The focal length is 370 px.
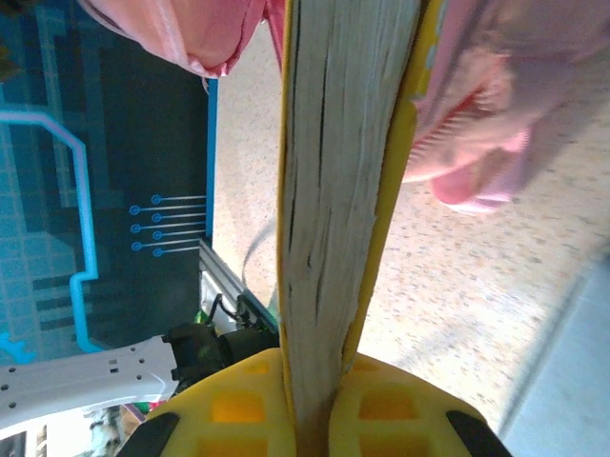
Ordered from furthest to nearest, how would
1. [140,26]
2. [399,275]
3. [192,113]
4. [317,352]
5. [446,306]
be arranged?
1. [192,113]
2. [399,275]
3. [446,306]
4. [140,26]
5. [317,352]

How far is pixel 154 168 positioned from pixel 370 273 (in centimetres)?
69.7

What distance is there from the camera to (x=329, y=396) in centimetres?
6.6

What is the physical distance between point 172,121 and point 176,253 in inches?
10.41

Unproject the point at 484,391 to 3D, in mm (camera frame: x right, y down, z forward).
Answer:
(125, 112, 260)

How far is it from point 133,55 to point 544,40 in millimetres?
609

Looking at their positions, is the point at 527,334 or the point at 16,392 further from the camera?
the point at 16,392

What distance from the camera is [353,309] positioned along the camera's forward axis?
64 mm

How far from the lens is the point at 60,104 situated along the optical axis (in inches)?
22.59

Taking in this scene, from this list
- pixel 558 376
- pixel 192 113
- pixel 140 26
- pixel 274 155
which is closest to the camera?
pixel 140 26

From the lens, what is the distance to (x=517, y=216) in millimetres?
229

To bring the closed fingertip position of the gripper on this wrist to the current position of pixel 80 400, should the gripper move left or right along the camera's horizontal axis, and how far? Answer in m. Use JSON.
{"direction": "left", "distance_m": 0.229}

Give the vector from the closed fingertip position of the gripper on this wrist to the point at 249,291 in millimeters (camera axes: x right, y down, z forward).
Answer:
(-93, 60, 503)

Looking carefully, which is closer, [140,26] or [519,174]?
[140,26]

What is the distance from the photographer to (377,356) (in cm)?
35.1

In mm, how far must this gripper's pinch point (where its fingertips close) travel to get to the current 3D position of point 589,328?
187

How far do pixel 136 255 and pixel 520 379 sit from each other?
2.217ft

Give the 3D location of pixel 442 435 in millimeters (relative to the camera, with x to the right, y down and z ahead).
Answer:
(21, 32, 58)

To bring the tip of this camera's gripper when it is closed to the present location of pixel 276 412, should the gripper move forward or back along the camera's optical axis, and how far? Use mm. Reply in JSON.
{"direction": "back", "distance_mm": 28}

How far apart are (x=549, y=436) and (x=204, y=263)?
0.67 metres

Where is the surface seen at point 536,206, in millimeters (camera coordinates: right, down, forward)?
(136, -16, 219)

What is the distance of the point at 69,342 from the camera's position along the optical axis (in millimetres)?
704

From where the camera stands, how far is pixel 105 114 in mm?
612

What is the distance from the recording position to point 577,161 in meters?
0.20

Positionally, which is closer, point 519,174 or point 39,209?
point 519,174

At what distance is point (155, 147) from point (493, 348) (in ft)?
2.06

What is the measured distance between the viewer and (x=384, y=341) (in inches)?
13.43
